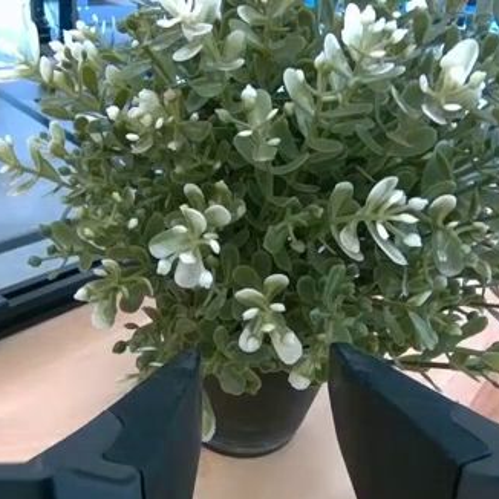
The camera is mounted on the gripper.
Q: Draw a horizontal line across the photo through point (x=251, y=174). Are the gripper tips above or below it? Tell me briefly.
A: In the photo, the gripper tips are below point (x=251, y=174).
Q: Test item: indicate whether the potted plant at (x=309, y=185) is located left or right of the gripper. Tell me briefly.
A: right
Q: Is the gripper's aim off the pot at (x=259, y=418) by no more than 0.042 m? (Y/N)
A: N.
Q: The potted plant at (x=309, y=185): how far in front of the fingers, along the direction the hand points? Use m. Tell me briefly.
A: Approximately 0.038 m.
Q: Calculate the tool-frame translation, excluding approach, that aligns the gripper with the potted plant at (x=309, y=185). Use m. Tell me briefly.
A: Move 0.015 m right and 0.034 m up.
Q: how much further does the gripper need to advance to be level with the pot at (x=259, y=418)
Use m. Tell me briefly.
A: 0.090 m more.
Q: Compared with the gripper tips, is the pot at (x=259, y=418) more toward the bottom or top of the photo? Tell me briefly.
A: The pot at (x=259, y=418) is nearer the bottom of the photo than the gripper tips.
